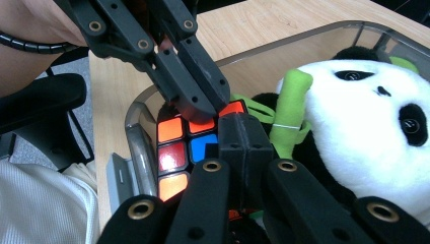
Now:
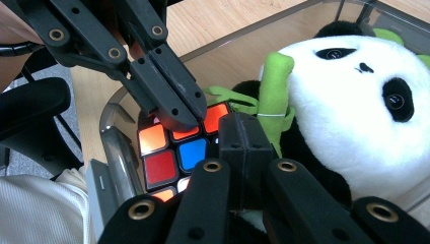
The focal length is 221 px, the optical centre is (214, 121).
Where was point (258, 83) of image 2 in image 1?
[276, 96]
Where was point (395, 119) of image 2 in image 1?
[409, 142]
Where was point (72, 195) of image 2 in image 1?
[78, 189]
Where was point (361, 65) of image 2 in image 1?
[379, 88]
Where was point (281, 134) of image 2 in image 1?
[294, 146]
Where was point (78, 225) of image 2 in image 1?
[82, 219]
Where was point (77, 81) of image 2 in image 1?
[95, 80]
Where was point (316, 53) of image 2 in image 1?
[335, 73]
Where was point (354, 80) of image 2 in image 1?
[371, 102]
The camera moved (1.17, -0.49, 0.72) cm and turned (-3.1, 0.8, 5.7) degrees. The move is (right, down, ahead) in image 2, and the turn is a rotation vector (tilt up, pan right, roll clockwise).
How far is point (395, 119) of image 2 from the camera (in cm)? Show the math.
Same point in image 1: (409, 142)
Lens distortion: small
With the camera's turn undone = (409, 142) rotated by (3.1, -0.8, -5.7) degrees = (404, 111)
Parallax in x = 404 - 395 = 9 px, too small to triangulate
Estimated depth ≈ 13.2 cm
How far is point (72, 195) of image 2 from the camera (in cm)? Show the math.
Same point in image 1: (78, 189)
Lens distortion: small
With the camera's turn undone = (78, 189) rotated by (3.1, -0.8, -5.7) degrees = (83, 190)
Parallax in x = 83 - 72 = 11 px
Pixels from centre = 83 - 214 = -131 px
Depth = (focal length · move right - pixels from centre · move ahead) / parallax = (221 · 1.17 - (-131) · 0.72) / 11 = (258.57 - (-94.32)) / 11 = 352.89 / 11 = 32.1 cm
